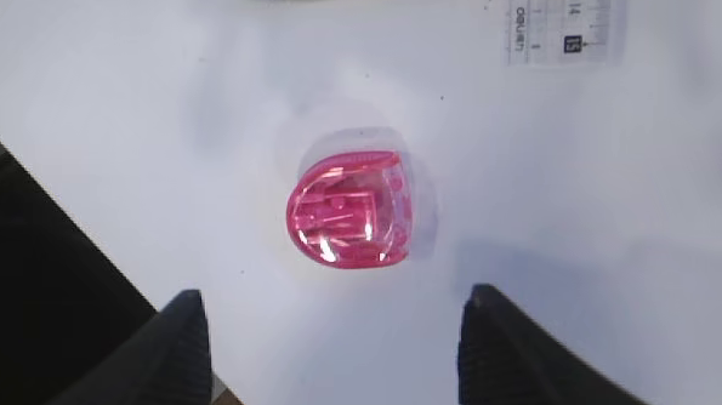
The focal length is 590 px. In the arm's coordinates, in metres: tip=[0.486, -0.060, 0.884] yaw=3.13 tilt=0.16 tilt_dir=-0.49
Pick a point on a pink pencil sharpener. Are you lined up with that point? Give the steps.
Pink pencil sharpener: at (348, 210)
Where the gripper would land: (358, 181)
Offset right in the image ≈ -0.002 m
Offset up in the image ≈ -0.010 m
Image right, in the arm's axes = (cos(yaw), sin(yaw)) = (cos(3.13), sin(3.13)) = (-1.000, 0.012)
Image up, in the arm's axes = (-sin(yaw), cos(yaw)) = (-0.012, -1.000)
Move = offset right · image right + offset up · image up = -0.002 · (-1.000, 0.012) + (-0.010) · (-0.012, -1.000) = (0.002, 0.010) m
Target = tip + move = (0.486, -0.060) + (0.002, 0.010) = (0.488, -0.050) m
Length of the move = √(0.002² + 0.010²) = 0.010 m
Lined up (within 0.02 m)? 0.010 < 0.02, so yes
